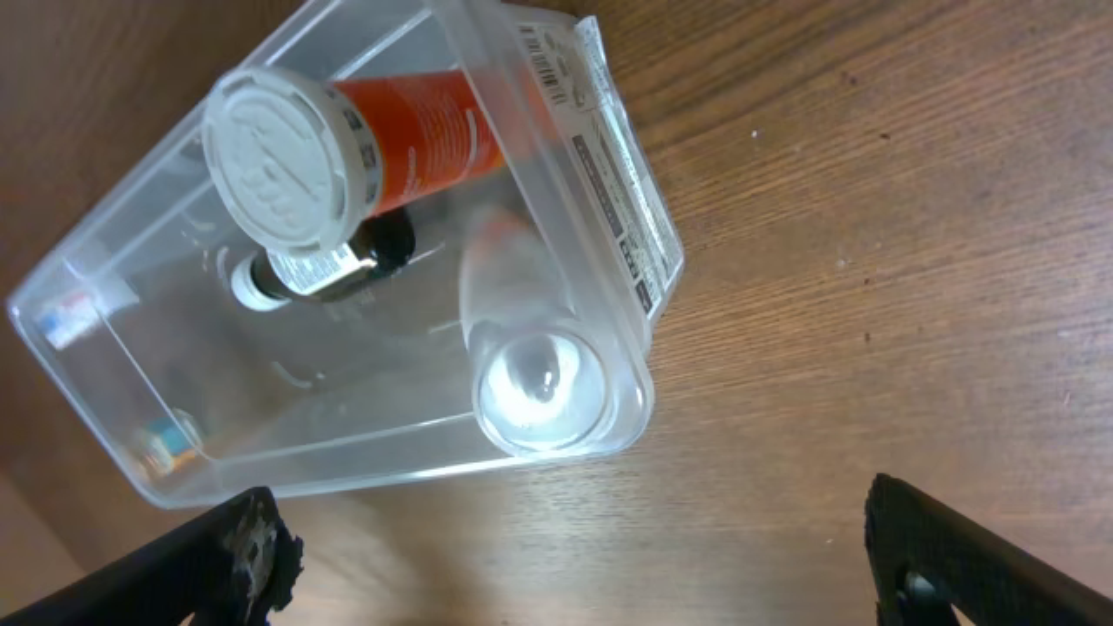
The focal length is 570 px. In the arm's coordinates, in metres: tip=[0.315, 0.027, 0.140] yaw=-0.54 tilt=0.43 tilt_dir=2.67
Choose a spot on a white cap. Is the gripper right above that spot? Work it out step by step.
White cap: pixel (291, 150)
Where the gripper would land: (639, 373)
Gap right in the picture ≈ -0.056 m
Gap up in the picture ≈ 0.055 m
Picture right, in the arm's axes = (cos(yaw), sin(yaw)) = (cos(-0.54), sin(-0.54)) = (0.858, -0.514)
Picture up, in the arm's axes = (-sin(yaw), cos(yaw)) = (0.514, 0.858)
Move = gap right * picture right + gap up * picture up = -0.056 * (0.858, -0.514) + 0.055 * (0.514, 0.858) = (-0.020, 0.076) m
New position = tip + move = (0.315, 0.027) + (-0.020, 0.076) = (0.295, 0.103) m
Distance to move = sqrt((-0.020)^2 + 0.076^2) = 0.079 m
Lined up (within 0.02 m)? 0.079 >= 0.02, so no
